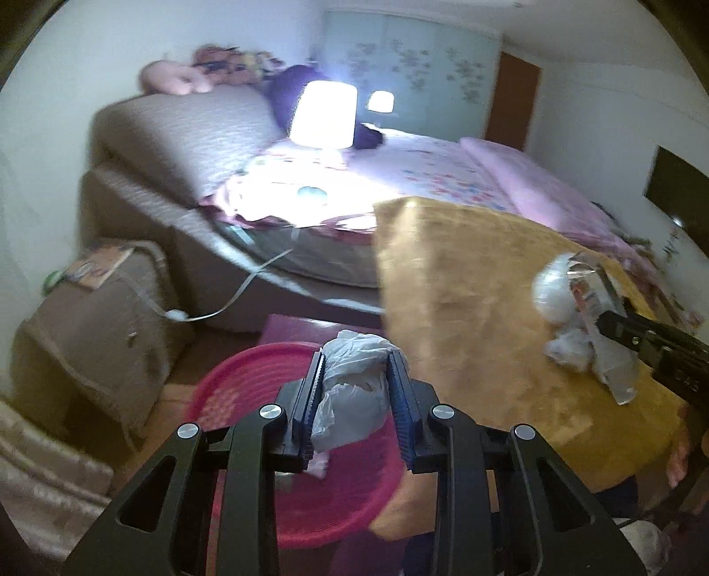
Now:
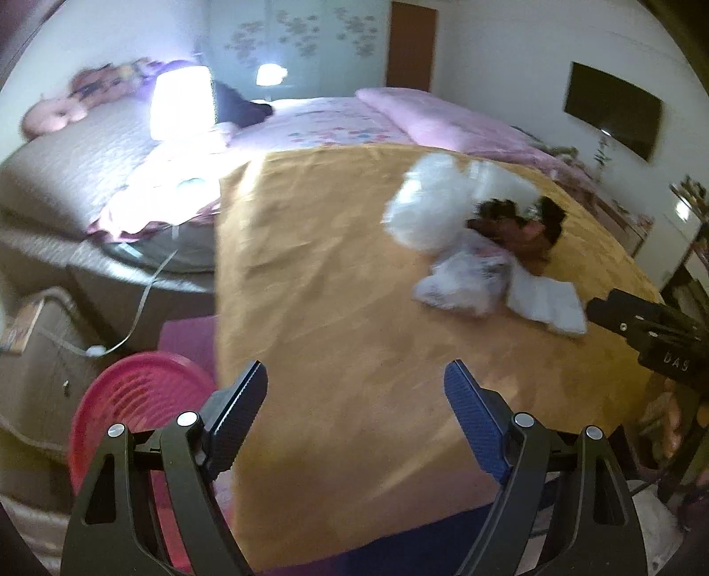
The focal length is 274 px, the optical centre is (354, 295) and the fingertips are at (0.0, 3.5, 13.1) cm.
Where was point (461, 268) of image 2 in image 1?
[575, 339]
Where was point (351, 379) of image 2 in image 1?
[509, 397]
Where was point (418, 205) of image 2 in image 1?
[555, 289]
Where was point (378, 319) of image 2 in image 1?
[523, 362]
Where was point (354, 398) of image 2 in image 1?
[511, 410]
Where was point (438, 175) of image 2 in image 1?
[569, 271]
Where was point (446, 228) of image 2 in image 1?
[567, 309]
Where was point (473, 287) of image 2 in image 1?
[579, 353]
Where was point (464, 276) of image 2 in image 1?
[576, 345]
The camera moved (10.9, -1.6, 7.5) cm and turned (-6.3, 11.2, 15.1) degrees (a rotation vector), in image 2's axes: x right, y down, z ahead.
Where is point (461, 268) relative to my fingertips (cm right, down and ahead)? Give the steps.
Match in image 1: (575, 339)
Lens distortion: too large to triangulate
Depth ≈ 17.3 cm
Right of the camera ≈ 7.1 cm
Down from the camera ≈ -1.8 cm
From the fingertips = (right, down, depth) - fingertips = (7.1, -1.8, 17.3) - (0.0, 3.5, 13.1) = (7.1, -5.3, 4.2) cm
Would closing now pinch that exact spot? no
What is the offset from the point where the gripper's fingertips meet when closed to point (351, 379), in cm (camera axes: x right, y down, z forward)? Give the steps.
Match in image 1: (509, 397)
Lens distortion: too large to triangulate
Depth ≈ 14.9 cm
Right of the camera ≈ -0.1 cm
Down from the camera ≈ 4.8 cm
From the fingertips = (right, down, depth) - fingertips = (-0.1, 4.8, 14.9) - (0.0, 3.5, 13.1) = (-0.1, 1.3, 1.8) cm
Would closing now pinch that exact spot? maybe
